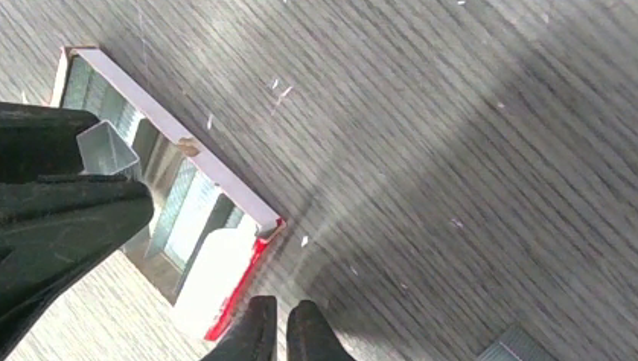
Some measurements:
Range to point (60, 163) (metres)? roughly 0.137 metres
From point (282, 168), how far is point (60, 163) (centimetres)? roughly 4.7 centimetres
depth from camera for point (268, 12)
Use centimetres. roughly 13.3 centimetres
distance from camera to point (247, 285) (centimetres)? roughly 15.2 centimetres
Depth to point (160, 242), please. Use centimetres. roughly 16.5 centimetres
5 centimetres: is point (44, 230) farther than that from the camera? yes
